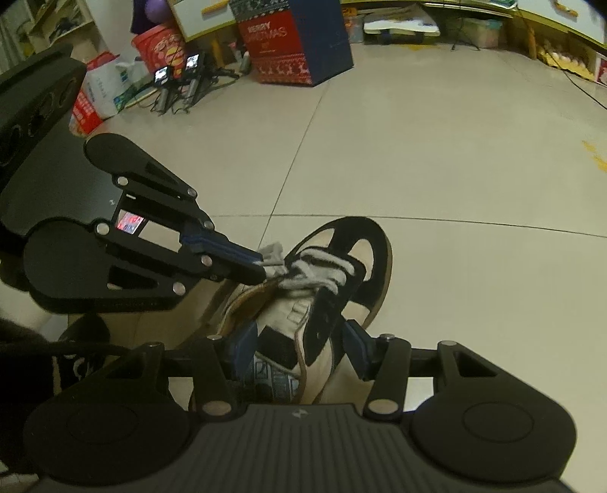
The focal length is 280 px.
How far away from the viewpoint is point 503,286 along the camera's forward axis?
235 millimetres

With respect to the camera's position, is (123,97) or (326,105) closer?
(326,105)

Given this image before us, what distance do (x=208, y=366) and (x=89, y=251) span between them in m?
0.093

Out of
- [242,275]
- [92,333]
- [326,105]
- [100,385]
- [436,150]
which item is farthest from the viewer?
[326,105]

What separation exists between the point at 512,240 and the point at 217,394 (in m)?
0.335

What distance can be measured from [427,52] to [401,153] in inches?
25.55

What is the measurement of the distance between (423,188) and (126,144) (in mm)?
331

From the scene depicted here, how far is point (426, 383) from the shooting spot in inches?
7.72

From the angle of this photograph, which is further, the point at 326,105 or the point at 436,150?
the point at 326,105

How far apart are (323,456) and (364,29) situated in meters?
1.174

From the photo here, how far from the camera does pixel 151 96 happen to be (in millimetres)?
1143

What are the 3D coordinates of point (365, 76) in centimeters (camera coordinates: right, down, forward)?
(16.7, -46.3, 60.1)

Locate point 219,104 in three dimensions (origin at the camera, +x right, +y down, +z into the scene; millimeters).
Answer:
(-228, -435, 699)

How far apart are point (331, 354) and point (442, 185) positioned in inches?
10.79

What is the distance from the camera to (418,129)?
413 millimetres

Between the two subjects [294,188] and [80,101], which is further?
[80,101]

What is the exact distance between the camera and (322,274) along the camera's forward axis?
217 mm

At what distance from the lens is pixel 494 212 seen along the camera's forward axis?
287 mm

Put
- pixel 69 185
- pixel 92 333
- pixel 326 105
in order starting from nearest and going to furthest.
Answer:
1. pixel 69 185
2. pixel 92 333
3. pixel 326 105

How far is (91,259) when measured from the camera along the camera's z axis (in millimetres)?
112

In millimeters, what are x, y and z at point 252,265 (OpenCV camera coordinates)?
(-32, 5, 189)

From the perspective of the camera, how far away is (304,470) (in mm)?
39

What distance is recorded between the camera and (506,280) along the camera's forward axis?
9.34 inches
